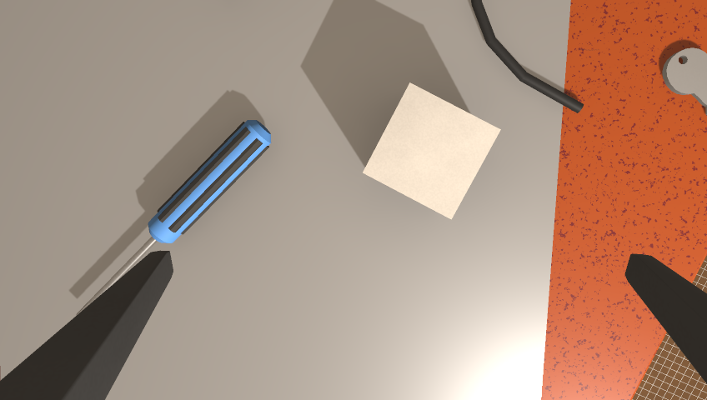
Camera distance of the screwdriver at (201, 190)? 9.4 in
What's the depth of the block at (431, 151) in this frame? 8.0 in
Distance from the screwdriver at (201, 190) to the block at (431, 151)? 4.4 in
How far away from the viewer does the key at (688, 74) sit? 9.0 in
Calculate the distance from the key at (688, 74) to the spot at pixel (698, 36). 0.8 in
Camera distance of the spot at pixel (218, 349)? 10.2 in
What's the depth of the spot at pixel (2, 318) in this frame? 10.6 in
Tell me how far into the scene the spot at pixel (698, 36) sits, measured from the camera. 9.1 in
